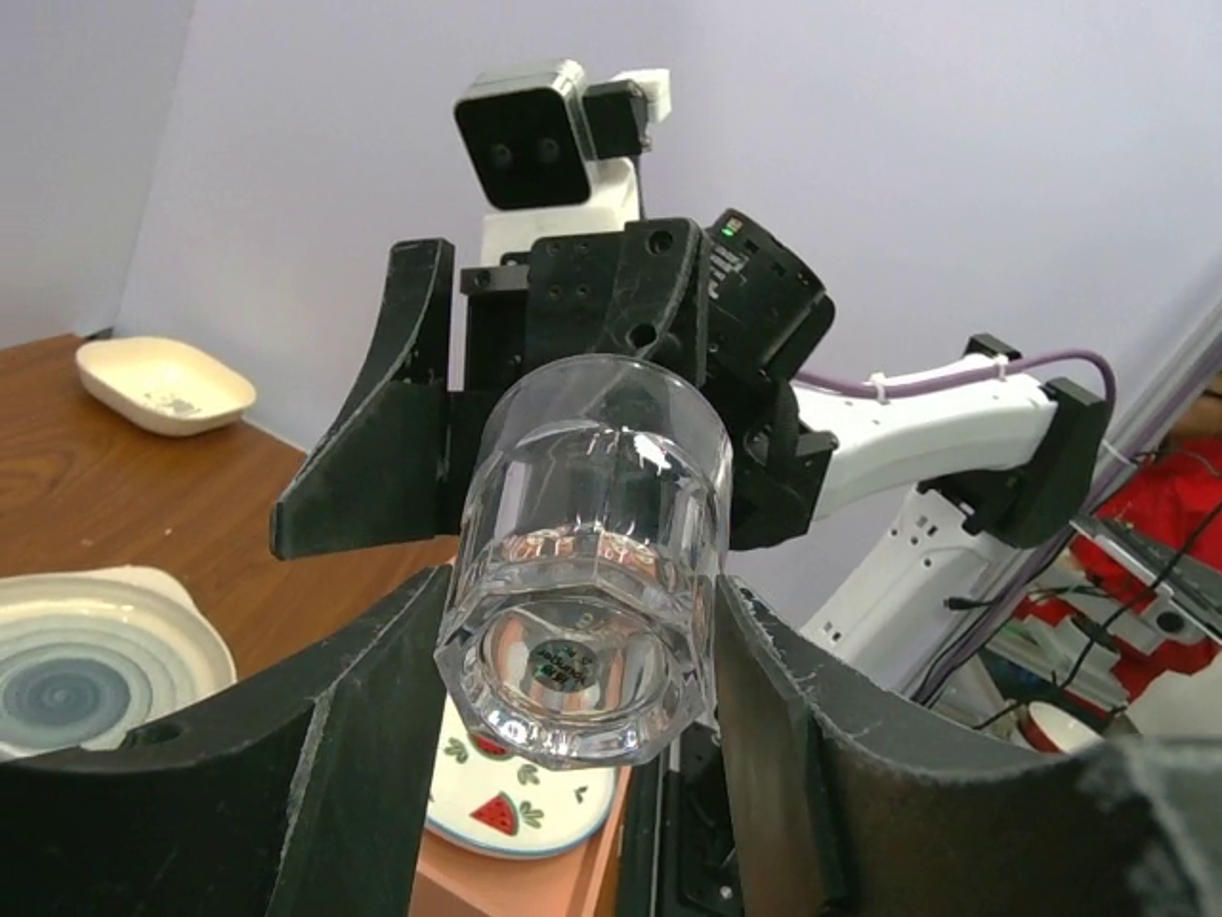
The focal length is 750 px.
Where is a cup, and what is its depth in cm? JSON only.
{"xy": [575, 644], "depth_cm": 12.8}
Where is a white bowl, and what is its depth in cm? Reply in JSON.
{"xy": [163, 383], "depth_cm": 77.4}
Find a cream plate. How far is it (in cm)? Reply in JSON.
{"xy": [493, 803], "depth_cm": 51.5}
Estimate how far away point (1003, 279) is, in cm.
74.8
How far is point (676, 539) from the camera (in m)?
0.138
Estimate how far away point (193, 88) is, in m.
0.759
